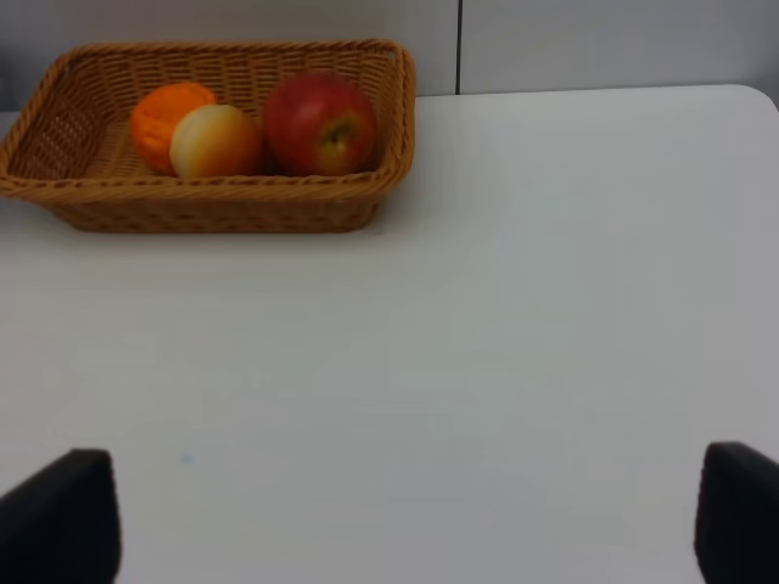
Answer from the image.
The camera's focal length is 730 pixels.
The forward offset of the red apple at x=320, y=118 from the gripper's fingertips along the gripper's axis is 43.5 centimetres.
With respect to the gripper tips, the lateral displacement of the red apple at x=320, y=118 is 5.1 centimetres to the left.
